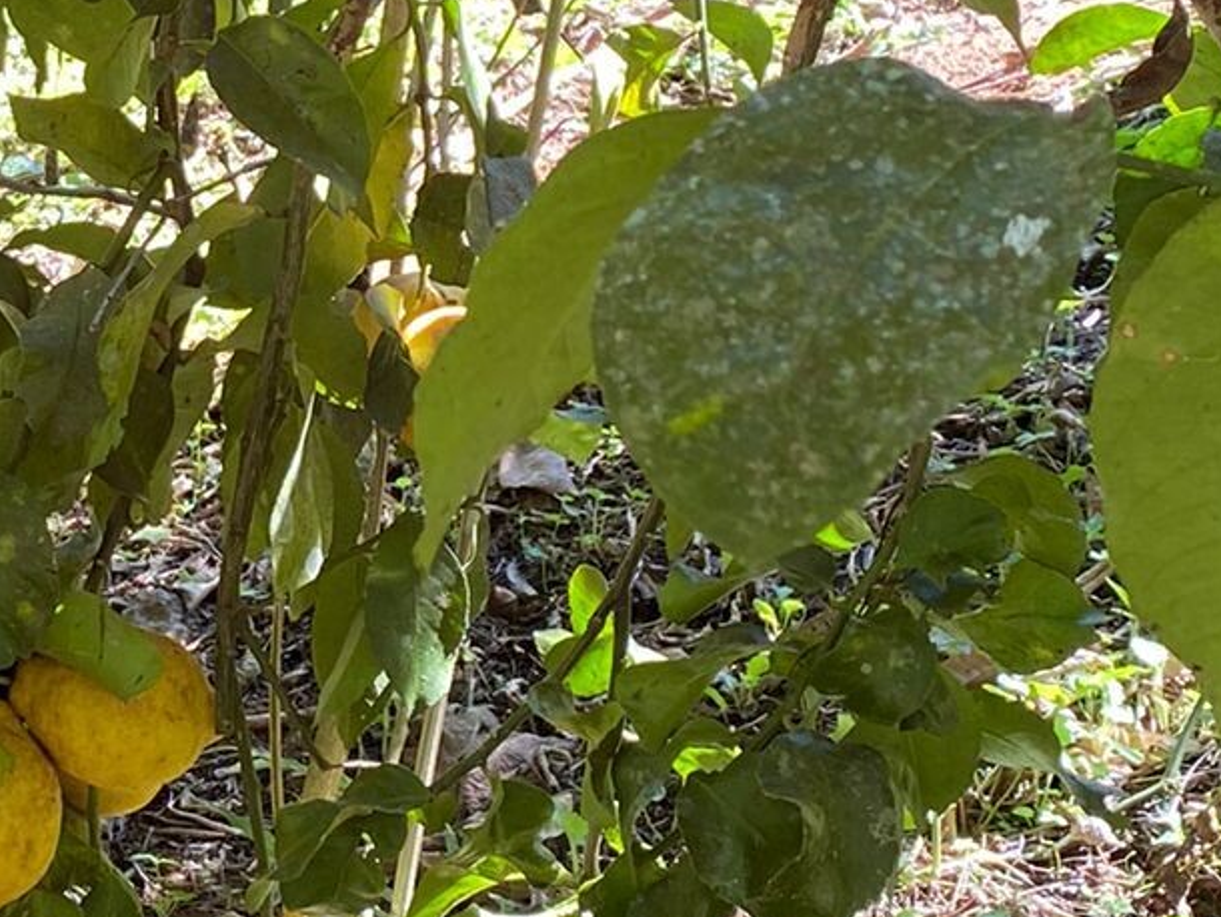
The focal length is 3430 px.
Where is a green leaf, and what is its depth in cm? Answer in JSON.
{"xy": [833, 291], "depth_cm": 54.7}
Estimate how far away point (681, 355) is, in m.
0.55
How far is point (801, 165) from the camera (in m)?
0.56
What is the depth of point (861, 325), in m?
0.54
